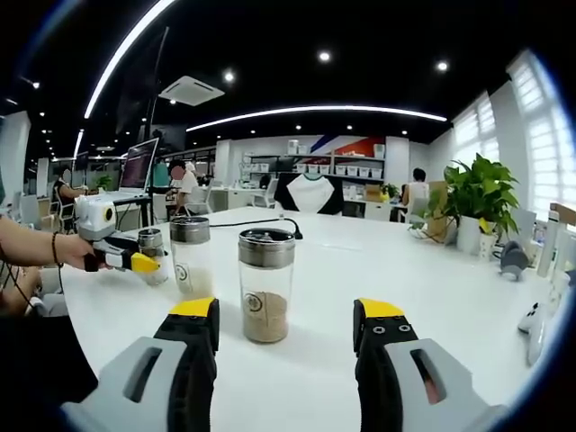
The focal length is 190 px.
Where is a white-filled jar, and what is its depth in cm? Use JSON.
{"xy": [192, 255], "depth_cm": 20.3}
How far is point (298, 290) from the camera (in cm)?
29.7
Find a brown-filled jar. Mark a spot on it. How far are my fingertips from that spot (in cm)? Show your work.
Where the fingertips would meet: at (301, 293), depth ≈ 12.8 cm
Brown-filled jar: at (266, 283), depth ≈ 16.1 cm
Forward = object depth - fingertip depth = 16.1 - 12.8 = 3.3 cm
Right of the fingertips ≈ -2.8 cm
Down from the fingertips ≈ 0.6 cm
Distance = √(forward² + right² + down²) = √(3.3² + (-2.8)² + 0.6²) = 4.4 cm
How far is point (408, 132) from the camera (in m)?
4.083
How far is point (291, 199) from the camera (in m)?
1.273
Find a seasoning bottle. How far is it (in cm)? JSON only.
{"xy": [151, 254], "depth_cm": 24.6}
